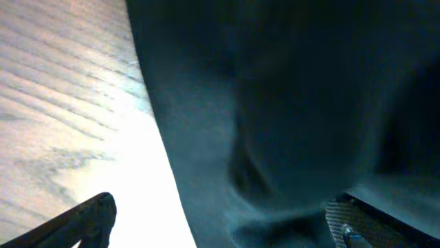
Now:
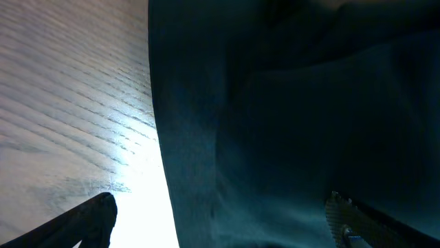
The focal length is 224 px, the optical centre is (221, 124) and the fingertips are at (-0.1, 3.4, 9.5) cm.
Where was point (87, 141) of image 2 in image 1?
[67, 104]
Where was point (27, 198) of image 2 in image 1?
[15, 171]
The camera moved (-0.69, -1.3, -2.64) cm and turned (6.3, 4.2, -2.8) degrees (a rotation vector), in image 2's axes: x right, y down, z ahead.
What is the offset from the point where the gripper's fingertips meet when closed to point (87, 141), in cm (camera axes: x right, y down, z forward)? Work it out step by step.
Same point in image 1: (67, 104)
Lens distortion: small
Without the rotation = (67, 104) rotated by (-6.3, -4.2, 2.8) degrees = (43, 120)
Shift in x = 43 - 87 = -44 px
Pixels from centre = 43 - 221 = -178 px
Depth = (focal length · move right - pixels from centre · move ahead) / shift = (224 · (-0.69) - (-178) · (-2.64)) / (-44) = (-154.56 - 469.92) / (-44) = -624.48 / (-44) = 14.2 cm
Right of the camera = (x - centre x) · depth / focal length = (87 - 221) · 14.2 / 224 = -8.5 cm
Down from the camera = (y - centre y) · depth / focal length = (141 - 124) · 14.2 / 224 = 1.1 cm
From the fingertips = (right, down, depth) - fingertips = (-8.5, 1.1, 14.2) - (-0.1, 3.4, 9.5) = (-8.4, -2.3, 4.7) cm
Between the fingers? no
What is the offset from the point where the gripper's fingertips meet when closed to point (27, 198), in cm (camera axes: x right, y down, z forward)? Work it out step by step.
Same point in image 1: (15, 171)
Lens distortion: small
Without the rotation = (15, 171) rotated by (-6.3, -4.2, 2.8) degrees = (-27, 190)
Shift in x = -27 - 27 = -54 px
Pixels from centre = -27 - 221 = -248 px
Depth = (focal length · move right - pixels from centre · move ahead) / shift = (224 · (-0.69) - (-248) · (-2.64)) / (-54) = (-154.56 - 654.72) / (-54) = -809.28 / (-54) = 15.0 cm
Right of the camera ≈ -13.2 cm
Down from the camera ≈ 5.0 cm
From the fingertips = (right, down, depth) - fingertips = (-13.2, 5.0, 15.0) - (-0.1, 3.4, 9.5) = (-13.1, 1.6, 5.5) cm
Between the fingers? no
